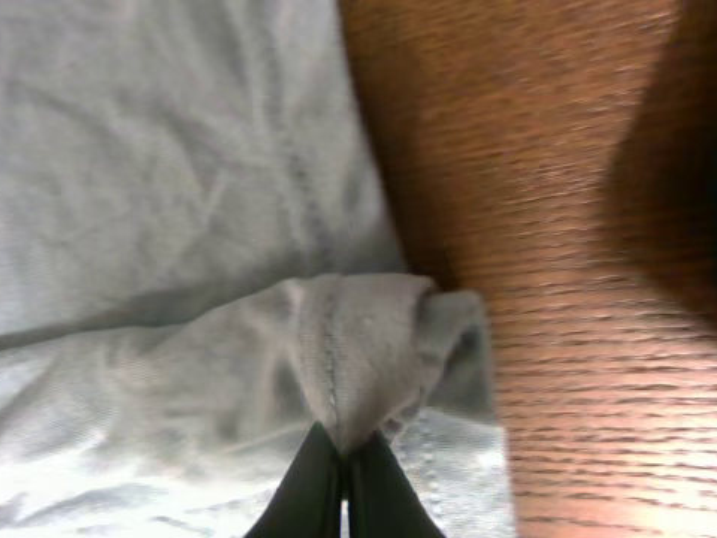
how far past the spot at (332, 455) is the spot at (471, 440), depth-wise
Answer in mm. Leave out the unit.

25

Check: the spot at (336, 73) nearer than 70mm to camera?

No

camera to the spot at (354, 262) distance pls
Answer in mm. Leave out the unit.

100

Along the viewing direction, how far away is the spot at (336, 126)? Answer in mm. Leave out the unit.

95

